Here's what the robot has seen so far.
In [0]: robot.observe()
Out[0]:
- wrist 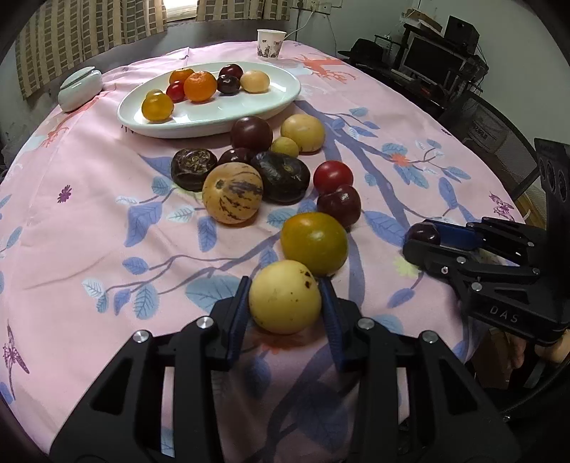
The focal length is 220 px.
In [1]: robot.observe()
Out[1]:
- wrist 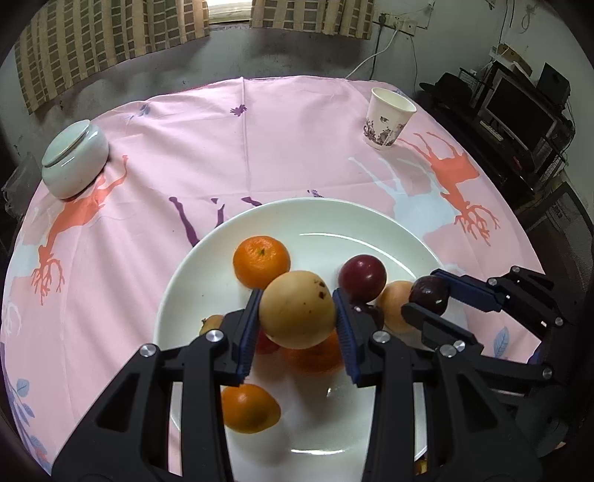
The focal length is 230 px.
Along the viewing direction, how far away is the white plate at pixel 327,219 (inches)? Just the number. 8.3
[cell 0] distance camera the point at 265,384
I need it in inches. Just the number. 3.1
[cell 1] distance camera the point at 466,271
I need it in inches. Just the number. 8.4
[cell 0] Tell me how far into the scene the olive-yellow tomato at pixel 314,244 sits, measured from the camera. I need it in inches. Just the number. 4.7
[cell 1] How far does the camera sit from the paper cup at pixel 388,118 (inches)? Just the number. 10.6
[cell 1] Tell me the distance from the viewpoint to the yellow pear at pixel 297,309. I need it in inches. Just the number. 3.6
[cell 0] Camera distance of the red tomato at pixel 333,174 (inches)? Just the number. 6.4
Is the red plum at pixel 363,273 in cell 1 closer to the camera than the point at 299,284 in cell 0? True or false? false
